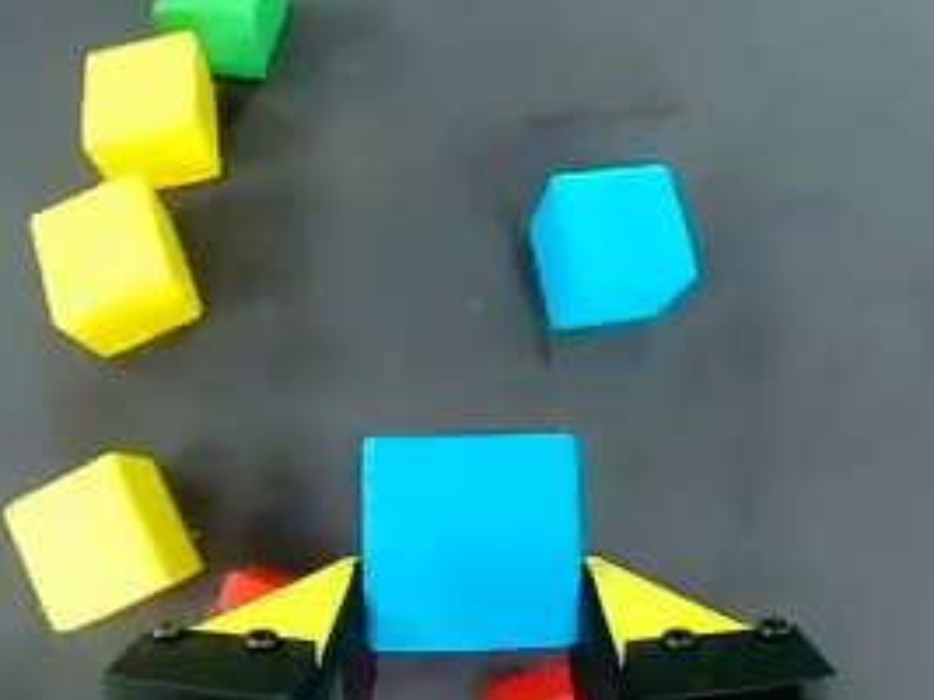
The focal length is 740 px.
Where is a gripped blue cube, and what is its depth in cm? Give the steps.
Location: (470, 519)
Edge pixels: (362, 542), (578, 542)
Span in pixels = 578 - 362 = 216 px
Actual span: about 2.9 cm
Distance = focal length * actual span / span in pixels = 740 * 2.9 / 216 = 9.9 cm
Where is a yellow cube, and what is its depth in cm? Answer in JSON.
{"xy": [99, 533], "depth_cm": 13.1}
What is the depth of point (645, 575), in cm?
17.2
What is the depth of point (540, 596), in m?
0.092
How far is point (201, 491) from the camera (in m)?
0.165
